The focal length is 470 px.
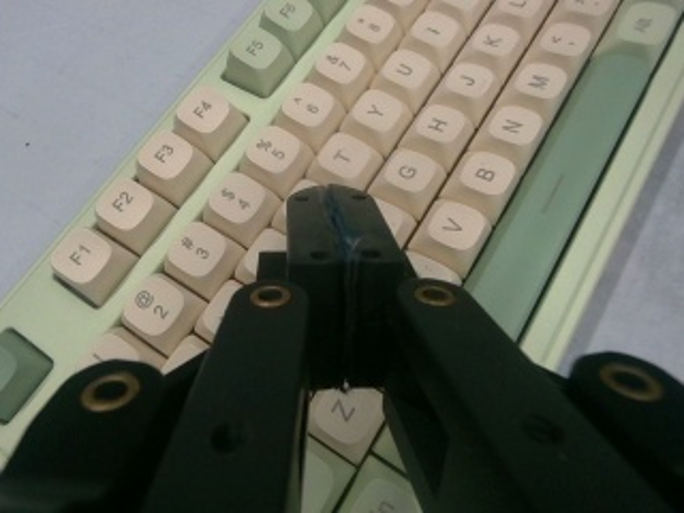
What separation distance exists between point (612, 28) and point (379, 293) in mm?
133

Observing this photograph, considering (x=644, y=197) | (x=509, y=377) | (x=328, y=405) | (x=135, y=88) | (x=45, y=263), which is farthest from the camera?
(x=135, y=88)

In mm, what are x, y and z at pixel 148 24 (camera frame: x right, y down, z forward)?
(-94, -112, 216)

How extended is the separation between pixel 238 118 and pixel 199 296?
0.06m

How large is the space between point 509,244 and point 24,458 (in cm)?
11.5

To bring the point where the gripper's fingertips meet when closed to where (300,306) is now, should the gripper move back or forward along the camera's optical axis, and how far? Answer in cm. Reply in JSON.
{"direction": "back", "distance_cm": 3.3}

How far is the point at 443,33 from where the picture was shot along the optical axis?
155 mm

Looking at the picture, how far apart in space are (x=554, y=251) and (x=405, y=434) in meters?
0.07

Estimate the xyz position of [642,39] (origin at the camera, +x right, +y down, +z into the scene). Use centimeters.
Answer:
(9.2, -6.7, 15.0)

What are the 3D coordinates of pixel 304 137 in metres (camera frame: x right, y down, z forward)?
(-0.012, -0.036, 0.141)

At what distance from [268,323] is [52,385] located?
3.41 inches

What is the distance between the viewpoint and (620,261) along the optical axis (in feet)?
0.50

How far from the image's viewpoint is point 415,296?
79 mm

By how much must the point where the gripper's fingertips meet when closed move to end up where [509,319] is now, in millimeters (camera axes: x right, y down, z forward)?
(46, 20, 12)

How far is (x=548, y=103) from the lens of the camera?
14.3cm

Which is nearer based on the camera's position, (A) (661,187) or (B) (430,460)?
(B) (430,460)

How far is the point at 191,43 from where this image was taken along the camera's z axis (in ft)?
0.68

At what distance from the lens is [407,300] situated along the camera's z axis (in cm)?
7.8

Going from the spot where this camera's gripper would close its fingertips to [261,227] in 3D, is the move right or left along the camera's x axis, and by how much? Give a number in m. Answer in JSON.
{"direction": "left", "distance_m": 0.019}

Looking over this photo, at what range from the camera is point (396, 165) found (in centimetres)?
13.6

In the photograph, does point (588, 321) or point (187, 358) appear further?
point (588, 321)

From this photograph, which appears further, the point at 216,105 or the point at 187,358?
the point at 216,105

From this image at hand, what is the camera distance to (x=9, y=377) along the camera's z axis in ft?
0.37

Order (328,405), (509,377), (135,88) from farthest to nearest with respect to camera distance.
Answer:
1. (135,88)
2. (328,405)
3. (509,377)

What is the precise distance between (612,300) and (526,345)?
0.04m

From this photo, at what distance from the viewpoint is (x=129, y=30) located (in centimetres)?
21.6

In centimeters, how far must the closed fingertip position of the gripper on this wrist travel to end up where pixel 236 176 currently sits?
4.1
